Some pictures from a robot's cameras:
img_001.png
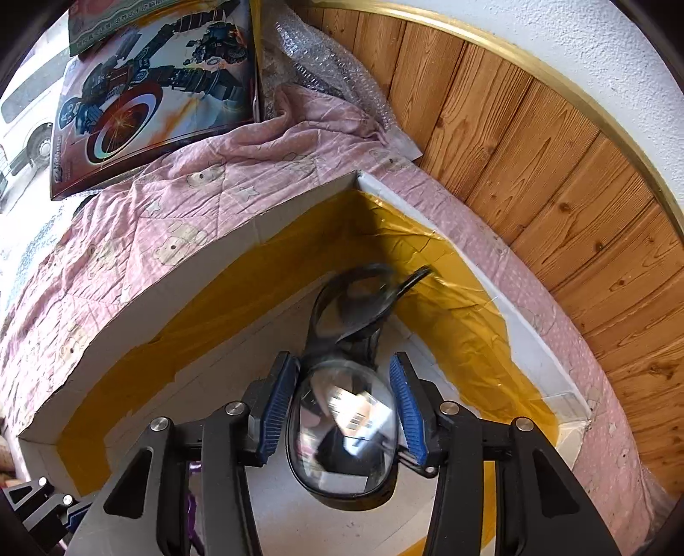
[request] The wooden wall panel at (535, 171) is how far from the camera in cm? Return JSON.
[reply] {"estimate_cm": 22.4}
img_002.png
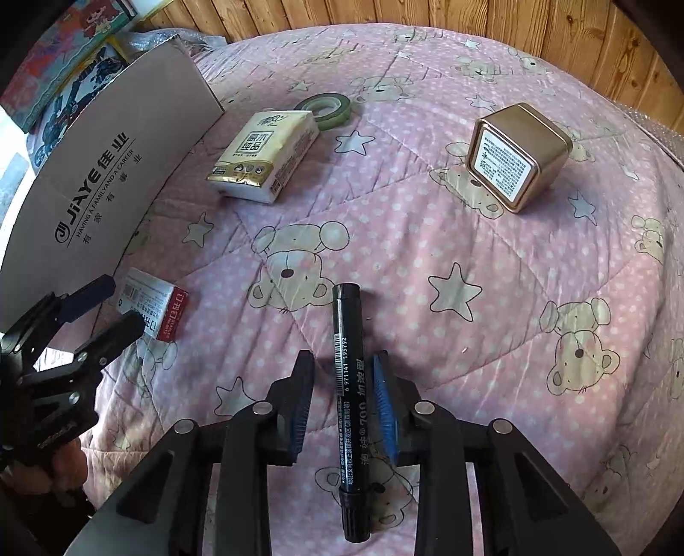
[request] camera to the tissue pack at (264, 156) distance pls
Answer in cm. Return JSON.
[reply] {"estimate_cm": 14.5}
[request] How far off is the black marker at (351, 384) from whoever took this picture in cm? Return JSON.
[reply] {"estimate_cm": 11.2}
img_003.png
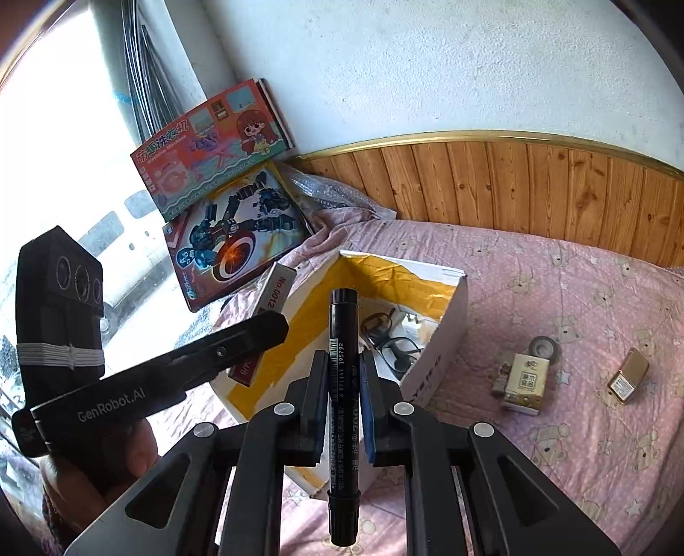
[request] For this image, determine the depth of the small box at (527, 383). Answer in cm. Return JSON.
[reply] {"estimate_cm": 25.2}
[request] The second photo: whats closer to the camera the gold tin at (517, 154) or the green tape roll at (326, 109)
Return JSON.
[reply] {"estimate": "gold tin"}
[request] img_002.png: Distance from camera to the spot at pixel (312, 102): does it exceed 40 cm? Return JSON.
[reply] {"estimate": false}
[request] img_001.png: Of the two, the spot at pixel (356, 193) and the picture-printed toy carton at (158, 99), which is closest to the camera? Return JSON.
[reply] {"estimate": "spot at pixel (356, 193)"}
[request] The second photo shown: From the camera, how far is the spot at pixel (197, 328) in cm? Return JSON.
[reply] {"estimate_cm": 14.6}
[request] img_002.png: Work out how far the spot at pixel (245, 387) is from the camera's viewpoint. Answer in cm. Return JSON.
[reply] {"estimate_cm": 13.0}
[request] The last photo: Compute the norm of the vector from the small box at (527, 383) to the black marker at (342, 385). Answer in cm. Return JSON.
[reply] {"estimate_cm": 28.1}
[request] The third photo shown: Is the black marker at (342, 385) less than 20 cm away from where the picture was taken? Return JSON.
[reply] {"estimate": true}
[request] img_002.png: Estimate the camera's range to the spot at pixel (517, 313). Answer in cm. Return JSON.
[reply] {"estimate_cm": 11.5}
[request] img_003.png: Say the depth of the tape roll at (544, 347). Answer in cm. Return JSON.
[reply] {"estimate_cm": 29.1}
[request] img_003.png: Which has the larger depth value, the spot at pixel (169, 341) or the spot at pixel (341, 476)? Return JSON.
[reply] {"estimate": "spot at pixel (169, 341)"}
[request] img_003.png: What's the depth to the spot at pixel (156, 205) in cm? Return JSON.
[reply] {"estimate_cm": 66.4}
